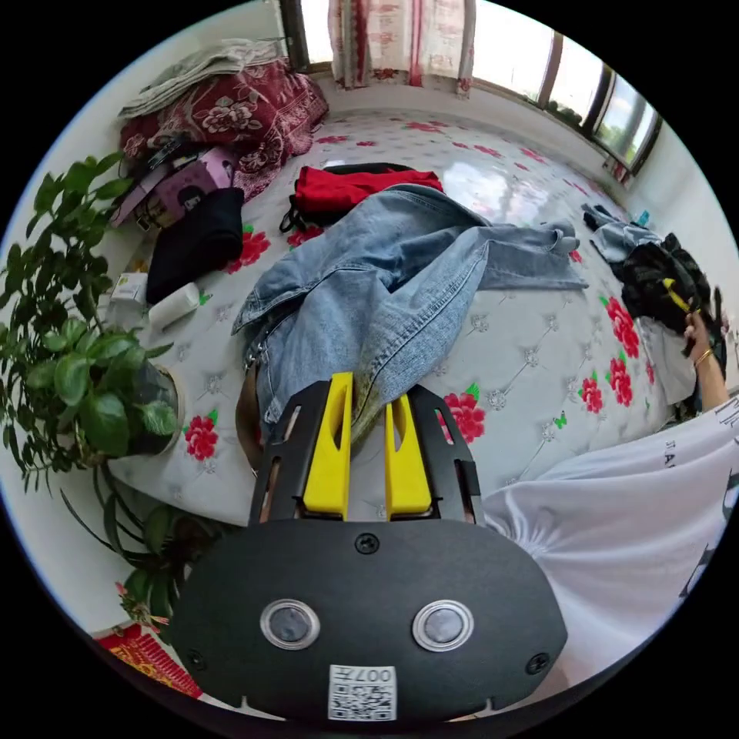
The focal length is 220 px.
For this image, is the red garment at (x=355, y=188) less than 17 cm away from the camera?
A) Yes
B) No
B
When you look at this picture and think about how far things are from the camera, which would you say is nearer, pixel (x=451, y=503) or the flowered bed cover at (x=531, y=362)?
A) pixel (x=451, y=503)
B) the flowered bed cover at (x=531, y=362)
A
Estimate the camera's range to the black garment at (x=195, y=239).
A) 14.4 cm
B) 28.8 cm
C) 57.7 cm
B
Based on this photo, what's the distance between the red garment at (x=355, y=188) and the black garment at (x=195, y=239)?
A) 34.2 cm
B) 21.8 cm
C) 13.9 cm
D) 8.9 cm
A
What distance separates the flowered bed cover at (x=531, y=362) from pixel (x=451, y=503)?
A) 168.0 cm
B) 100.0 cm
C) 35.4 cm
D) 59.5 cm
C
